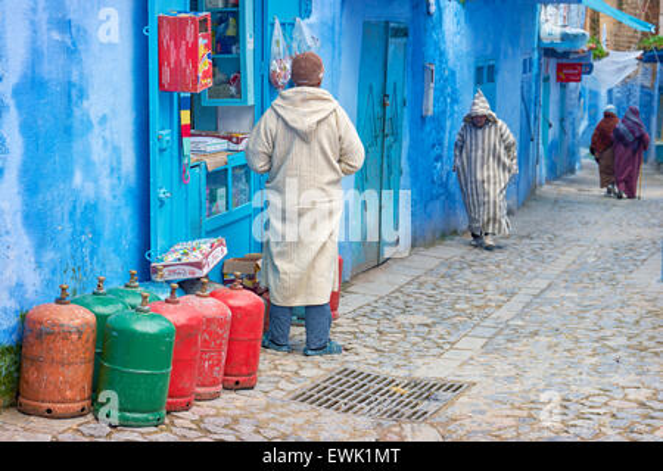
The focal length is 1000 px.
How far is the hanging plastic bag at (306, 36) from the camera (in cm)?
815.6
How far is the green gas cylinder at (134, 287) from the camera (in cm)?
548.4
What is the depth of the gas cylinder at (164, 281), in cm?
591.4
